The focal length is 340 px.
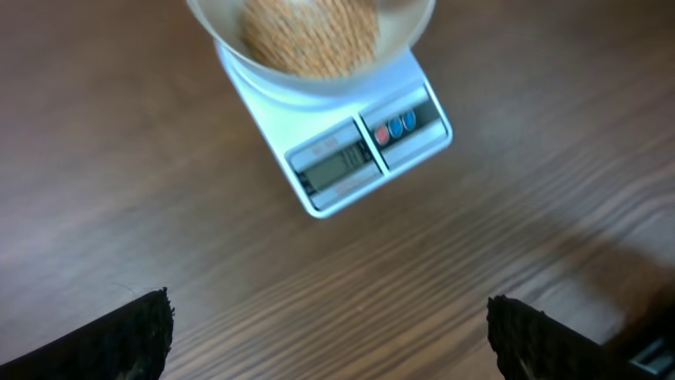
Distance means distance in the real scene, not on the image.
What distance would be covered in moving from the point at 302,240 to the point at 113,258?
0.519ft

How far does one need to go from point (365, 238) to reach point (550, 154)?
209mm

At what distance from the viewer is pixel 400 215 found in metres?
0.320

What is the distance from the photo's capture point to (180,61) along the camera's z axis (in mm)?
304

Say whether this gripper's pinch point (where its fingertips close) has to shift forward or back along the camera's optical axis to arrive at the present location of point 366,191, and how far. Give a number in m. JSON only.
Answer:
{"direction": "forward", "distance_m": 0.205}

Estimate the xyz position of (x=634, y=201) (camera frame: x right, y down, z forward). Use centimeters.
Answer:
(31.1, 1.0, 35.4)

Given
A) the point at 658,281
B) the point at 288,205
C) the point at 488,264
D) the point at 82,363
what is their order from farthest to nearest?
the point at 658,281 > the point at 488,264 > the point at 288,205 > the point at 82,363

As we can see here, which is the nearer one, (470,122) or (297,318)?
(297,318)

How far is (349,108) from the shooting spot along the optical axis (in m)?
0.296

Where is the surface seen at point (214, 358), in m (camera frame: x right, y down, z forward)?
(-0.105, 0.142, 0.289)

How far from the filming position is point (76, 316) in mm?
277

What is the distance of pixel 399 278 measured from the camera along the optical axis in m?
0.315

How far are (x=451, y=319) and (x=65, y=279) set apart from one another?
1.103ft

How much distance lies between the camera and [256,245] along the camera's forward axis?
0.986 ft

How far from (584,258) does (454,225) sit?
0.471 feet

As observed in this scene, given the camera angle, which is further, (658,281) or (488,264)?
(658,281)

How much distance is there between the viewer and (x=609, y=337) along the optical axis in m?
0.339

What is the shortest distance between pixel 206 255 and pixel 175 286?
0.035 m

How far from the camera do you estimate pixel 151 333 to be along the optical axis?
0.282ft

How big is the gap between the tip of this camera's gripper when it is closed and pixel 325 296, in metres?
0.219

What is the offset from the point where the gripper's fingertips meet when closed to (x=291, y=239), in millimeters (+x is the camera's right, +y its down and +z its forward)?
(-40, 9, 210)

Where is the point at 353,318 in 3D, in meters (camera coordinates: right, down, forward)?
(0.015, 0.114, 0.307)

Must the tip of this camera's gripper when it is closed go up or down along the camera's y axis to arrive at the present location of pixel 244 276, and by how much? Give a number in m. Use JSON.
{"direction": "down", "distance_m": 0.040}

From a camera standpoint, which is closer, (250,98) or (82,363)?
(82,363)

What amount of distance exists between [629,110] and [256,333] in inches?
17.32

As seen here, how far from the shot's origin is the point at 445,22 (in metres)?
0.341

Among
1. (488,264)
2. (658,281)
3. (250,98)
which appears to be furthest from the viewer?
(658,281)
